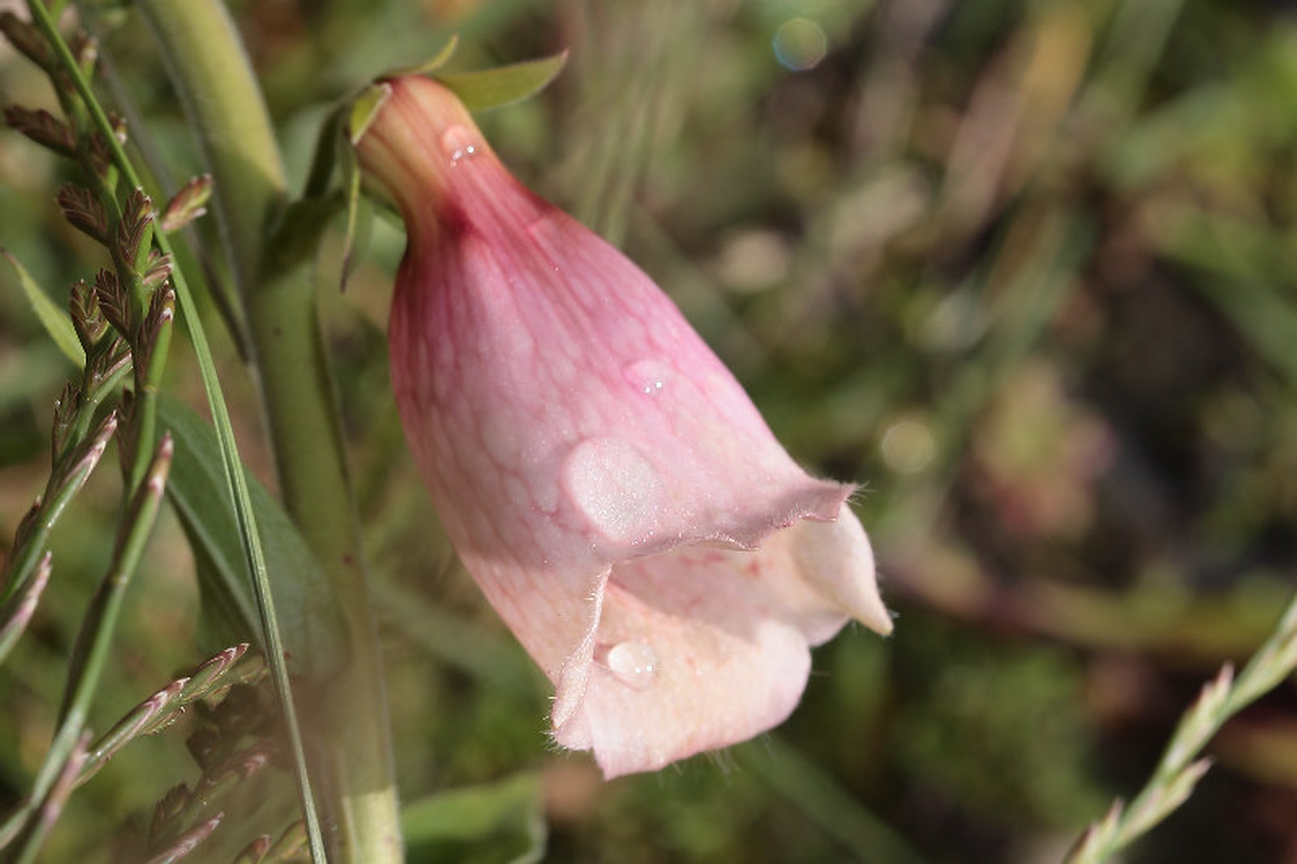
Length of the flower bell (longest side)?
4.2 cm

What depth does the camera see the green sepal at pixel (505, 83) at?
11.4 cm

